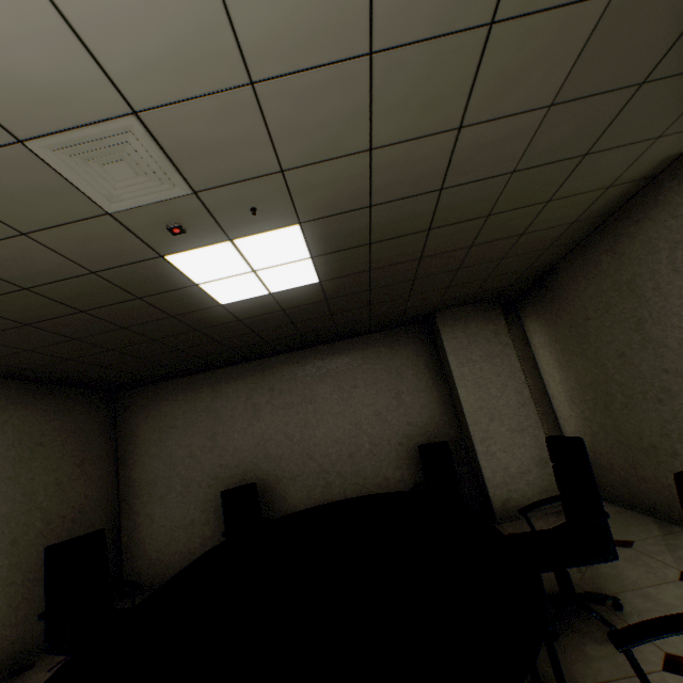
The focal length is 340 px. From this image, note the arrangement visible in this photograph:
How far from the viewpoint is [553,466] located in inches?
110

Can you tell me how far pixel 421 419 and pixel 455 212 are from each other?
3.42 metres

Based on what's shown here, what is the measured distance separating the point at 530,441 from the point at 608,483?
0.94 meters

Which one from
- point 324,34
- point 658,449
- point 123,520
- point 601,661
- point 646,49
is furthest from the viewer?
point 123,520

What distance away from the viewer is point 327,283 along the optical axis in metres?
3.41

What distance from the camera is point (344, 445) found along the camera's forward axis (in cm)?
526

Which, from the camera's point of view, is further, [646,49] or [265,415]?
[265,415]

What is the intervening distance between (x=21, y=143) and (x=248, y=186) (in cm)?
96

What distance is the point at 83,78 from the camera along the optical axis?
126cm

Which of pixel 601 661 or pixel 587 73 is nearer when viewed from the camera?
pixel 587 73

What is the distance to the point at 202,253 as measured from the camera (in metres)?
2.47

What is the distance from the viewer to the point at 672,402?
3.12 meters

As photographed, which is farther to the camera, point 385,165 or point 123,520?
point 123,520

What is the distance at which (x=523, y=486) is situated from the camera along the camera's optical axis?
457cm

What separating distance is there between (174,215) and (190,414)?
4.29m

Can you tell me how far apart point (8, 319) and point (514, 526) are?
5.67 meters

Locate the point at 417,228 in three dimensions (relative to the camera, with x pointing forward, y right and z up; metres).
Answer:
(2.78, 0.62, 0.92)

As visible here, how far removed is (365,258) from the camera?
3.09 metres

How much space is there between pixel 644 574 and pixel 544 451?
202cm

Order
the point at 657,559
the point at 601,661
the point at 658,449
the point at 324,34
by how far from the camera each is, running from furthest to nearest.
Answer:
1. the point at 658,449
2. the point at 657,559
3. the point at 601,661
4. the point at 324,34

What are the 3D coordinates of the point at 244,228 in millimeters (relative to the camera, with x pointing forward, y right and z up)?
(2305, -652, 760)

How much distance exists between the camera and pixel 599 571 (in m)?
2.88

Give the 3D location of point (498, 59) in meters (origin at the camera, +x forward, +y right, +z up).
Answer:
(1.53, 0.71, 1.27)
